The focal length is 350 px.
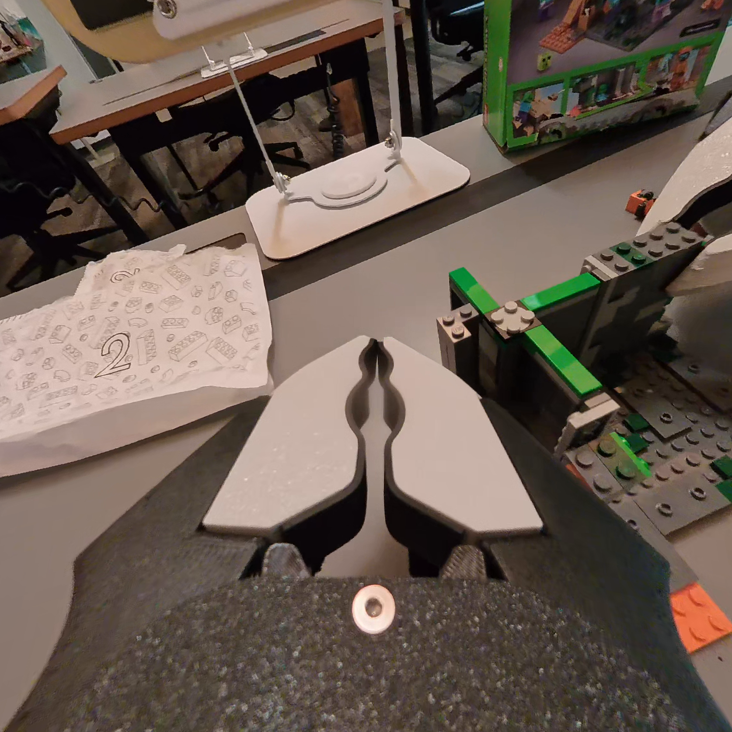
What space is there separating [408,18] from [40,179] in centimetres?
298.9

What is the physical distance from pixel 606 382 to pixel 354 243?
0.780 feet

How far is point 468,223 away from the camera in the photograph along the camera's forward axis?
1.020 ft

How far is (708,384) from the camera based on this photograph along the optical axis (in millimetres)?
170

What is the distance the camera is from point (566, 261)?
0.838 feet

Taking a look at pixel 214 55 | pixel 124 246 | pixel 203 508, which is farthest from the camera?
pixel 124 246

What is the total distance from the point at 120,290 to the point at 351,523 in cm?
34.2

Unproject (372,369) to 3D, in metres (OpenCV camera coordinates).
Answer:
(0.003, 0.001, 0.126)

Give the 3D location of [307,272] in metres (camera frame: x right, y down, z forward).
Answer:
(-0.052, -0.084, 0.319)

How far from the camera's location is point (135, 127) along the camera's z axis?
1.242 metres

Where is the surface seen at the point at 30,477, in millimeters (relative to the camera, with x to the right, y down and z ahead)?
(-223, 74, 245)

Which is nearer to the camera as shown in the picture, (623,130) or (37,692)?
(37,692)

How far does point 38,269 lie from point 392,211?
2.478m

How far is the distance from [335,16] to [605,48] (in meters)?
1.521

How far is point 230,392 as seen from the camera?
0.747 ft

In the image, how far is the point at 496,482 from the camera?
0.234 feet

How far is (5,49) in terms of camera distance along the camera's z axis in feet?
9.033

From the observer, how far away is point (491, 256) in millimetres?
277

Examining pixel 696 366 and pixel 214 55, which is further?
pixel 214 55

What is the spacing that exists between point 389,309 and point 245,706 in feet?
0.797

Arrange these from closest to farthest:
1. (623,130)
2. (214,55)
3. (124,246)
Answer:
(623,130), (214,55), (124,246)

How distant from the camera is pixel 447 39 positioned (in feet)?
6.339

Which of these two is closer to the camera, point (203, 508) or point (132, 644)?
point (132, 644)
